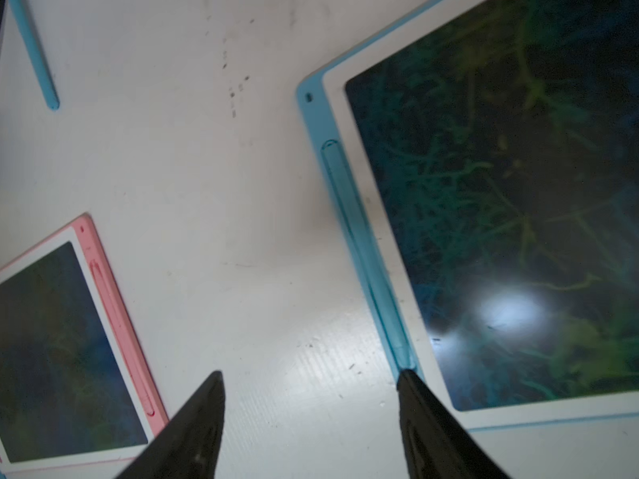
Is the point at (497,209) more distant from the camera than 3 inches? Answer yes or no. Answer: Yes.
Between the point at (131,358) and the point at (8,436), which is further from where the shot was taken? Answer: The point at (8,436).
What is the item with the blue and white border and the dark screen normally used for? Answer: Writing and drawing.
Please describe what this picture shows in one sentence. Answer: Two writing tablets with dark screens, one with a blue frame and one with a pink frame, lie on a marked white surface near a blue stick-like object, with two black gripper fingers at the bottom edge.
Tell me the distance from the viewpoint to the point at (194,447). Answer: 2.9 inches.
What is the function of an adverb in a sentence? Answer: An adverb modifies a verb, an adjective, or another adverb.
Taking the point at (416,145) as the reference, how far behind it is the loose stylus @ (32,54) in depth? Answer: 2.4 inches.
